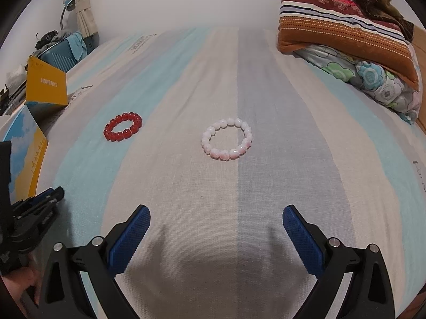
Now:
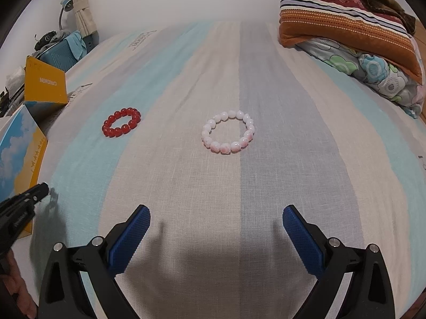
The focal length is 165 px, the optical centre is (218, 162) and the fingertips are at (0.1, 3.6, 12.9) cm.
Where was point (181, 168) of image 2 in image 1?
[181, 173]
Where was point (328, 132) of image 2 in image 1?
[321, 139]
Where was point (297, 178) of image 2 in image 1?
[290, 184]
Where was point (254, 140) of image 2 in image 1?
[251, 147]
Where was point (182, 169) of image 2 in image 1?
[182, 174]
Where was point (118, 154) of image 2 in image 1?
[120, 159]
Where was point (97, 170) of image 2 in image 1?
[99, 174]
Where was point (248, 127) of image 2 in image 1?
[246, 135]
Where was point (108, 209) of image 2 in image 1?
[110, 213]
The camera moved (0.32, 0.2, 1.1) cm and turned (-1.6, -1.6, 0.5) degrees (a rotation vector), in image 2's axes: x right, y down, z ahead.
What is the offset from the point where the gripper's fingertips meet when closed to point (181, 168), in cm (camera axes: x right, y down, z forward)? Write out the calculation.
Match in image 1: (181, 173)
Lens distortion: small
Without the rotation = (181, 173) rotated by (1.6, 1.6, -0.5) degrees = (186, 169)
Shift in x = 186 − 181 = 5 px, too small to triangulate
Depth ≈ 18.0 cm
Right of the camera = (x − centre x) × depth ÷ focal length = (181 − 218) × 18.0 ÷ 165 = -4.0 cm
Down from the camera = (y − centre y) × depth ÷ focal length = (168 − 162) × 18.0 ÷ 165 = 0.7 cm
Offset = (right, down, depth) − fingertips = (-4.0, 0.7, 18.0) − (0.1, 3.6, 12.9) = (-4.1, -2.9, 5.1) cm
Between the fingers? no
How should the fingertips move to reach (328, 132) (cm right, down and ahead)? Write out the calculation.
Match in image 1: (321, 139)
Lens distortion: too large to triangulate
Depth ≈ 21.7 cm
Right of the camera ≈ 17.6 cm
Down from the camera ≈ -4.7 cm
Offset = (right, down, depth) − fingertips = (17.6, -4.7, 21.7) − (0.1, 3.6, 12.9) = (17.5, -8.3, 8.8) cm
Between the fingers? no
